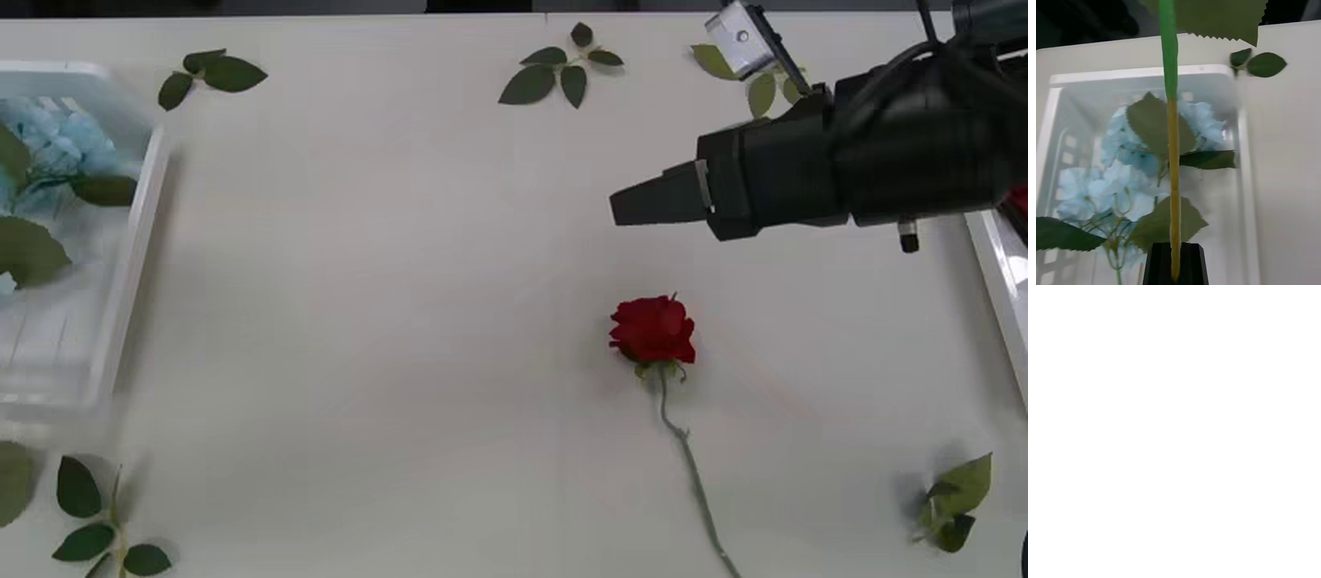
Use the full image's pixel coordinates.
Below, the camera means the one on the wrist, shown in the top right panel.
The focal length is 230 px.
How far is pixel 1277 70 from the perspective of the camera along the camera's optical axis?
41.4cm

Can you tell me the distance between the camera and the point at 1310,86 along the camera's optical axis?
0.400m

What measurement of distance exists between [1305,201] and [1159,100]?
0.275m

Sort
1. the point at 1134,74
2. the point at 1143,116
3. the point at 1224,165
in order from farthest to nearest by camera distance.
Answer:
the point at 1224,165 → the point at 1134,74 → the point at 1143,116

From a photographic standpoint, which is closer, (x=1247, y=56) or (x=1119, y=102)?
(x=1119, y=102)

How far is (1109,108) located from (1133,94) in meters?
0.055

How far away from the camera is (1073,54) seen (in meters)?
0.480

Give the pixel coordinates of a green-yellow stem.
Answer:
(1174, 139)

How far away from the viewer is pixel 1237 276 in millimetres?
324

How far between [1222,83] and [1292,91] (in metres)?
0.164

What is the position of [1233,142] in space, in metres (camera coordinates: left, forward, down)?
(-0.088, 0.377, 0.000)

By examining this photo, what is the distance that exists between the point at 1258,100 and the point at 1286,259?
0.818 feet

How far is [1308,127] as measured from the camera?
0.379 meters

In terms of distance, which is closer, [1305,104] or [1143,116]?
[1143,116]

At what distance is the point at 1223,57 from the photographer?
1.422ft

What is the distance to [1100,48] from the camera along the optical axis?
477 mm

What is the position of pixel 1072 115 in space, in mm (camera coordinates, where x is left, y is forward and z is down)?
(159, 346, -41)

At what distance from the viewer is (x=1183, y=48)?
0.453 m
